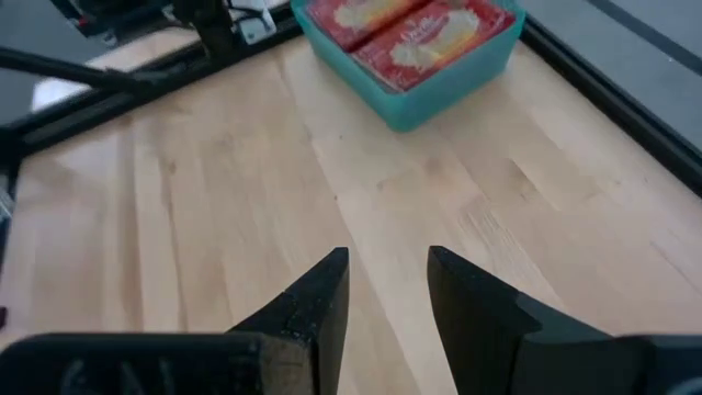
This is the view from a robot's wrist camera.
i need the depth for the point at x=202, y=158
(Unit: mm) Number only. 461
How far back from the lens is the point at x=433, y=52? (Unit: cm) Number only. 39.4
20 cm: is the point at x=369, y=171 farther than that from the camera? Yes
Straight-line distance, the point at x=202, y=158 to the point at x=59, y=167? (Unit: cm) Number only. 23.5
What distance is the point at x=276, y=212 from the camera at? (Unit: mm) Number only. 397
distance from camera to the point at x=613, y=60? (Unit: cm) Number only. 144.9
